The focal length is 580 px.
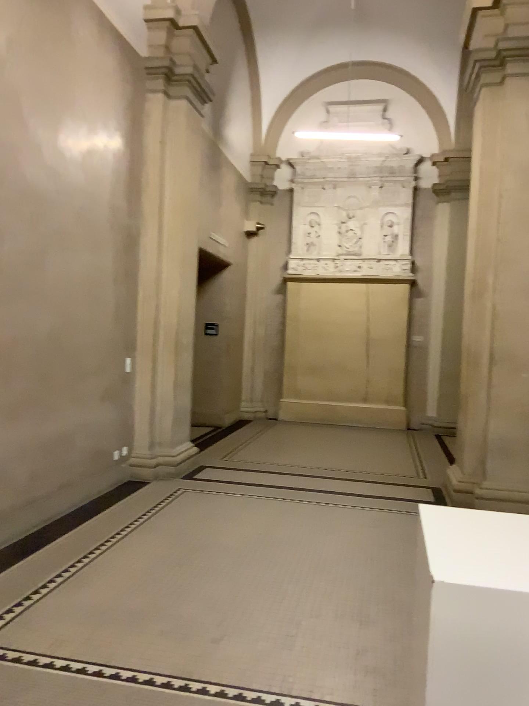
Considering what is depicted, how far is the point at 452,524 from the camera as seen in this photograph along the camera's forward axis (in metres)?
1.64

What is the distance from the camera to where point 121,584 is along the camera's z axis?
135 inches

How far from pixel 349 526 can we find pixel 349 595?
124cm

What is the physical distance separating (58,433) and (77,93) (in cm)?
277

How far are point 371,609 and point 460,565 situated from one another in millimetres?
2074

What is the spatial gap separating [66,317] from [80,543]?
174 centimetres

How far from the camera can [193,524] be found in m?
4.53

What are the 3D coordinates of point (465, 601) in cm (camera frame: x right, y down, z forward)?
(43, 54, 125)

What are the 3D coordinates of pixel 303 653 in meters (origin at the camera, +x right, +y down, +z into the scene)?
(0.18, 1.42, 2.75)

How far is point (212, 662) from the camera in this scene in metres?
2.65

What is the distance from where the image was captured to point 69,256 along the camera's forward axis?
4684 mm

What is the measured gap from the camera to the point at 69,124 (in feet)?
15.3

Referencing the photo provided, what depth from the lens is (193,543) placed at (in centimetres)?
412

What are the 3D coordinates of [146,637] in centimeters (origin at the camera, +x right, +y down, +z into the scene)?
(-58, 139, 285)

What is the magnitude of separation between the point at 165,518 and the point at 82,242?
7.78ft

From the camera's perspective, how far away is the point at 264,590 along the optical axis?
3408 millimetres

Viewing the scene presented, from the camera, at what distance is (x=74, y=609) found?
10.2 ft
